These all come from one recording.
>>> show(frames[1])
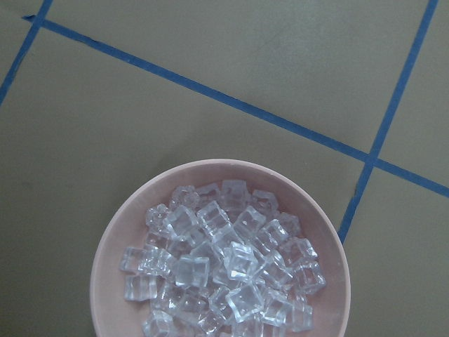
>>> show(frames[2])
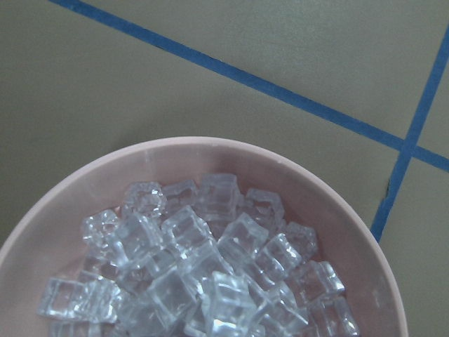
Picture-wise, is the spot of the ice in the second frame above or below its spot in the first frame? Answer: Above
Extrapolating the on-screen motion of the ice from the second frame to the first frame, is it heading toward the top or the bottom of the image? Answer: The bottom
